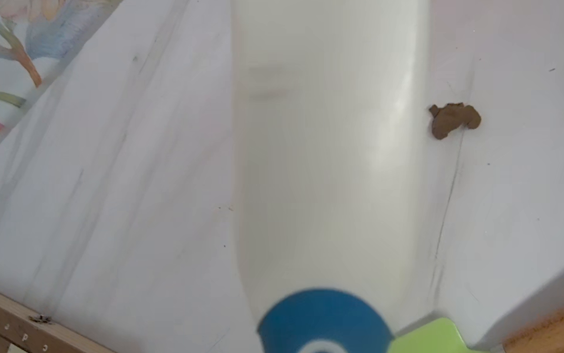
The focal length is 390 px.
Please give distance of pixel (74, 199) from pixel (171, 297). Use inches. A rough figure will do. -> roughly 6 in
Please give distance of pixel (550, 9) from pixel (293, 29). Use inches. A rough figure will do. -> roughly 12 in
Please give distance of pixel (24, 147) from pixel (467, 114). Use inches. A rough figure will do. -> roughly 18 in
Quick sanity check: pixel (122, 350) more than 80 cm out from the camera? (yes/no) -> no
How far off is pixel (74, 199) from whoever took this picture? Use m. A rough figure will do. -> roughly 0.41 m
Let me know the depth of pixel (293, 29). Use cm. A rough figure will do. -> roughly 6 cm
